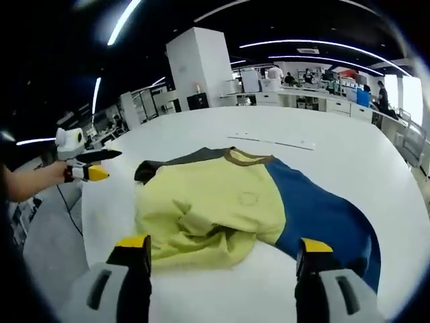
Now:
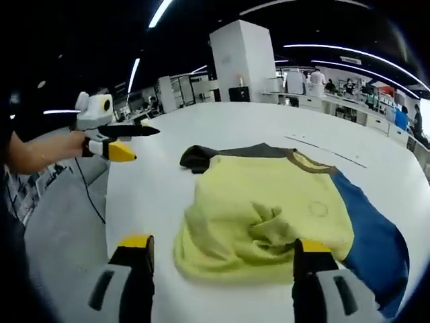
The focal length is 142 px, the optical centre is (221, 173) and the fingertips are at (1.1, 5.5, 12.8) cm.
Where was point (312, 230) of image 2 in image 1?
[239, 219]
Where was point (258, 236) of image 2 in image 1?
[183, 228]
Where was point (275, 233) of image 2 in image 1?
[191, 224]
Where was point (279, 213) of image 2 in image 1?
[191, 208]
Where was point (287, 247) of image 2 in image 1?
[208, 235]
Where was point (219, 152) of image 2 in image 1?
[165, 163]
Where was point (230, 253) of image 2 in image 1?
[163, 244]
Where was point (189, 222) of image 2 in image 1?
[137, 225]
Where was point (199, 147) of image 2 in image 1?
[148, 161]
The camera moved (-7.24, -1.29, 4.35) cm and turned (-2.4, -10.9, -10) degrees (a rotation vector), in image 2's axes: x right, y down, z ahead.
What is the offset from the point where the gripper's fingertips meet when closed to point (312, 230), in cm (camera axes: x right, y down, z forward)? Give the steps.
Same point in image 1: (239, 219)
Lens distortion: too large to triangulate
Depth ≈ 15.5 cm
Right of the camera ≈ 12.5 cm
Down from the camera ≈ 7.8 cm
From the fingertips = (right, down, depth) - fingertips = (12.5, 7.8, 15.5) - (1.1, 5.5, 12.8) = (11.4, 2.3, 2.7) cm
If I closed now, would that point be between the fingertips? no
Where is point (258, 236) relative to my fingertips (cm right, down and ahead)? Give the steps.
Same point in image 1: (183, 228)
Lens distortion: too large to triangulate
Depth ≈ 15.1 cm
Right of the camera ≈ 4.3 cm
Down from the camera ≈ 7.4 cm
From the fingertips = (right, down, depth) - fingertips = (4.3, 7.4, 15.1) - (1.1, 5.5, 12.8) = (3.2, 1.9, 2.3) cm
If I closed now, would that point be between the fingertips? no
